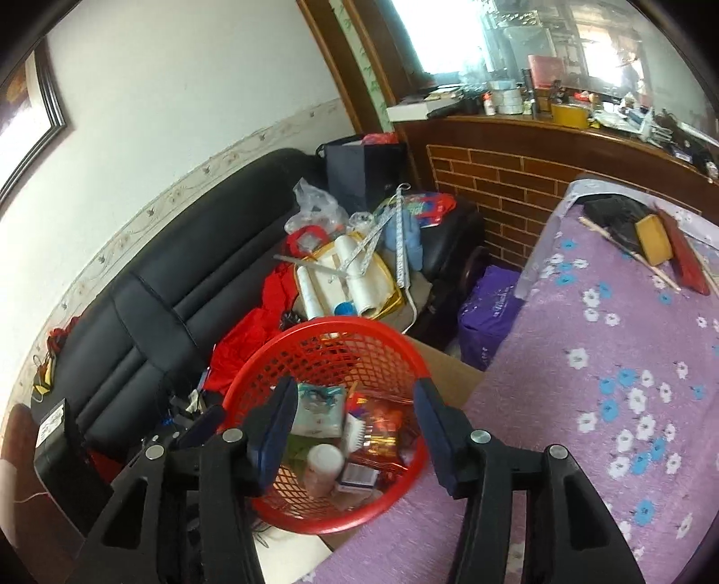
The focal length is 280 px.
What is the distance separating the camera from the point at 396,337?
0.242 metres

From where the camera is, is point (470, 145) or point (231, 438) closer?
point (231, 438)

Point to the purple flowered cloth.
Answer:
[629, 360]

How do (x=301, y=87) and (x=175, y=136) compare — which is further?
(x=301, y=87)

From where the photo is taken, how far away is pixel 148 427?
784 mm

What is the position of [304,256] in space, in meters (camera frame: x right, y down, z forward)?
(-0.167, -0.177, 0.885)

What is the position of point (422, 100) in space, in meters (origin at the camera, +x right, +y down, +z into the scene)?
(0.227, -0.710, 0.711)

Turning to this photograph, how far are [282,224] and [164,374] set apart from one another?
2.353 feet

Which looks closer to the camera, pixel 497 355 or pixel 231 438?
pixel 231 438

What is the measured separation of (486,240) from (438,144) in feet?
1.308

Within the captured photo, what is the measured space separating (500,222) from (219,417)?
3.173 ft

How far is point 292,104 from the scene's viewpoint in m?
1.039

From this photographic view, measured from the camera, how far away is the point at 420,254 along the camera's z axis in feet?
2.581

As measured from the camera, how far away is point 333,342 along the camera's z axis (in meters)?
0.295

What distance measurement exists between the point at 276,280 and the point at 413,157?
0.721 m

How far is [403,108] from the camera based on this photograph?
0.754 m

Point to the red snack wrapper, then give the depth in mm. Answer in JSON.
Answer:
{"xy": [382, 434], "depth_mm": 213}

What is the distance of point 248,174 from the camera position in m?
0.927

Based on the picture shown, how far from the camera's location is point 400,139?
0.938 metres

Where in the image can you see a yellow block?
(654, 241)
